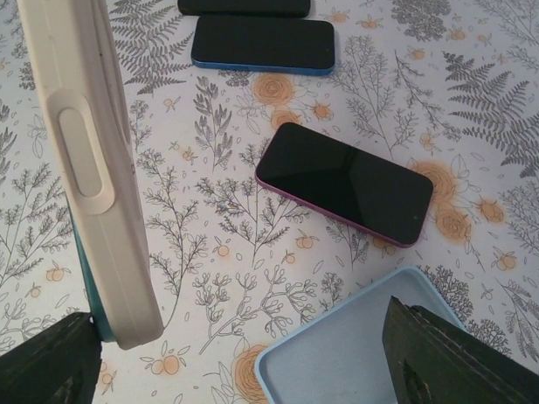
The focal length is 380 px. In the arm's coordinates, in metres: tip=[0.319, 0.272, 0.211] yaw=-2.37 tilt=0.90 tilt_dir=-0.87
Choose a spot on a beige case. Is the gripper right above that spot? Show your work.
Beige case: at (70, 40)
Where the gripper would land: (232, 362)
Offset right in the image ≈ -0.040 m
Offset up in the image ≈ 0.052 m
Image right, in the arm's axes = (cos(yaw), sin(yaw)) = (cos(-2.37), sin(-2.37)) = (-0.717, -0.697)
Image up, in the arm's axes = (-sin(yaw), cos(yaw)) = (0.697, -0.717)
Move = offset right × image right + offset up × image up = -0.040 × (-0.717, -0.697) + 0.052 × (0.697, -0.717) = (0.065, -0.009) m
Target = tip + move = (0.319, 0.272) + (0.065, -0.009) = (0.384, 0.263) m
Distance to move = √(0.065² + (-0.009)²) = 0.066 m
Lined up (within 0.02 m)? 0.066 ≥ 0.02, so no
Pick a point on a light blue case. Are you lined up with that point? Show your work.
Light blue case: at (324, 366)
Where the gripper would land: (232, 362)
Offset right in the image ≈ 0.067 m
Offset up in the image ≈ -0.003 m
Image right, in the arm's axes = (cos(yaw), sin(yaw)) = (cos(-2.37), sin(-2.37)) = (-0.717, -0.697)
Image up, in the arm's axes = (-sin(yaw), cos(yaw)) = (0.697, -0.717)
Move = offset right × image right + offset up × image up = 0.067 × (-0.717, -0.697) + (-0.003) × (0.697, -0.717) = (-0.050, -0.045) m
Target = tip + move = (0.319, 0.272) + (-0.050, -0.045) = (0.269, 0.227) m
Distance to move = √((-0.050)² + (-0.045)²) = 0.067 m
Lined up (within 0.02 m)? 0.067 ≥ 0.02, so no
